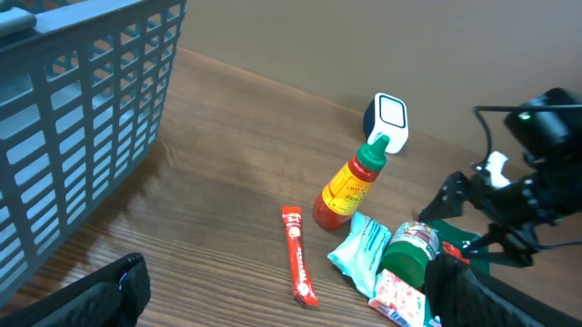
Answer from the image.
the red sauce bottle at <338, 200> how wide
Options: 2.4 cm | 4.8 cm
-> 4.8 cm
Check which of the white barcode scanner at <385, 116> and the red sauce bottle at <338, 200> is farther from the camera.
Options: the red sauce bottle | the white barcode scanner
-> the white barcode scanner
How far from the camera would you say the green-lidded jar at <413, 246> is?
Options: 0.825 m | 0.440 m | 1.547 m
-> 0.440 m
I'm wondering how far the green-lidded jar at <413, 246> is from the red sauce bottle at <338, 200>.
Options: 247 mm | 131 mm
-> 131 mm
